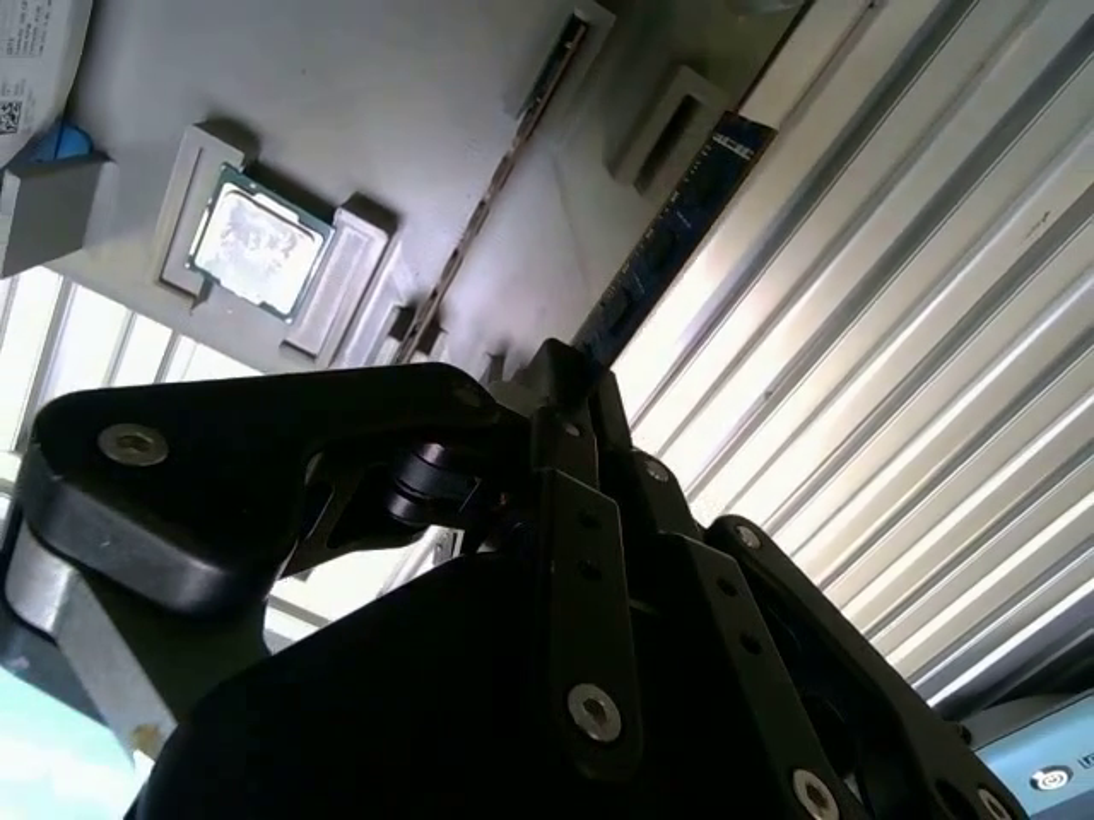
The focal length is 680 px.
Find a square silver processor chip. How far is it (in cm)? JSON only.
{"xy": [257, 243], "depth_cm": 20.8}
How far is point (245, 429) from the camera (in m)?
0.082
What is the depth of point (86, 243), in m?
0.219
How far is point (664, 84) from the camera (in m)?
0.198
